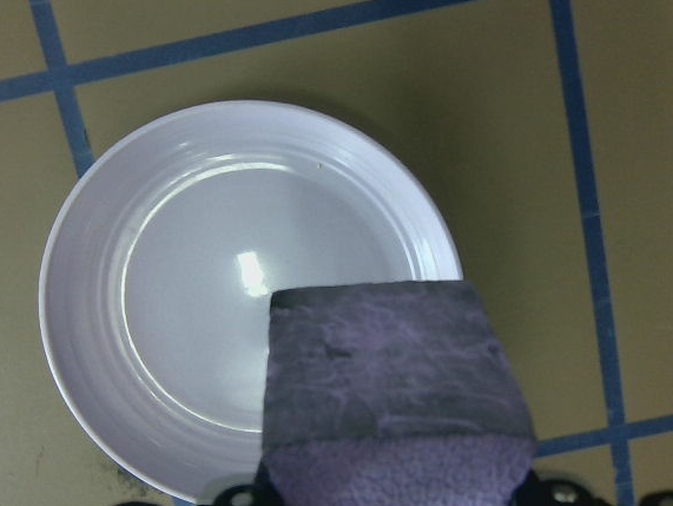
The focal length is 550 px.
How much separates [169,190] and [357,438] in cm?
17.9

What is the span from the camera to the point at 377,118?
10.33 inches

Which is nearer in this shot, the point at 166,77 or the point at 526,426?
the point at 526,426

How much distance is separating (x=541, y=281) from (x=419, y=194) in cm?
8.6

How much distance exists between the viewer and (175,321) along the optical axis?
276 millimetres

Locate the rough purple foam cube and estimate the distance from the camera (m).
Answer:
[395, 406], 0.126 m

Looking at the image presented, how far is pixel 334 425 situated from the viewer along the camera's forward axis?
0.122m

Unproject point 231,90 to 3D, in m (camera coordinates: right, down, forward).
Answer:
(-0.050, -0.078, 0.259)

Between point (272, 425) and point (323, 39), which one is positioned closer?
point (272, 425)

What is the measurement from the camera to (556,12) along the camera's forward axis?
254 millimetres

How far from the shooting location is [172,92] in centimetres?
25.9

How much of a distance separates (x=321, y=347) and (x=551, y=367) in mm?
190

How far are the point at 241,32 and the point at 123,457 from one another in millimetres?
210

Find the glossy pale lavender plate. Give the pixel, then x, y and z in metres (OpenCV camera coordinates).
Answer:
[90,295], at (-0.119, 0.020, 0.264)

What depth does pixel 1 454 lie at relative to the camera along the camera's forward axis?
0.961 ft

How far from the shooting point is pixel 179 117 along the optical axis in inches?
9.42

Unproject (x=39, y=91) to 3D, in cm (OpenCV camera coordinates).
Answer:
(-14.1, -7.7, 25.9)

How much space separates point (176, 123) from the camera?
9.49 inches

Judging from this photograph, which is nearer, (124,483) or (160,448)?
(160,448)
